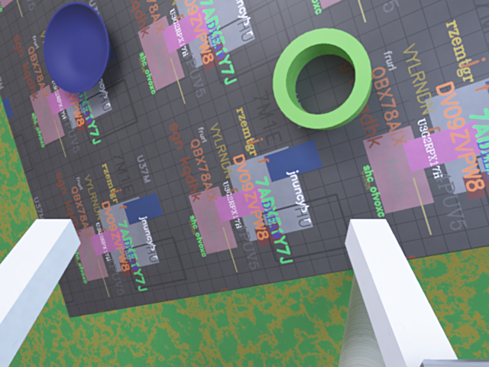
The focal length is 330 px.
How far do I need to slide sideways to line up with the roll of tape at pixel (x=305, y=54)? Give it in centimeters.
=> 7.7 to the right
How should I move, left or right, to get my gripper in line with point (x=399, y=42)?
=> right
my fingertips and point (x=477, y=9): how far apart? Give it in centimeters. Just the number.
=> 39.6
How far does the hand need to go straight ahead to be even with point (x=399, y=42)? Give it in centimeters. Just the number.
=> 31.8
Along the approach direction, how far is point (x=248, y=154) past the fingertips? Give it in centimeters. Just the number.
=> 31.6
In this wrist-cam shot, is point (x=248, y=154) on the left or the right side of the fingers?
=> right
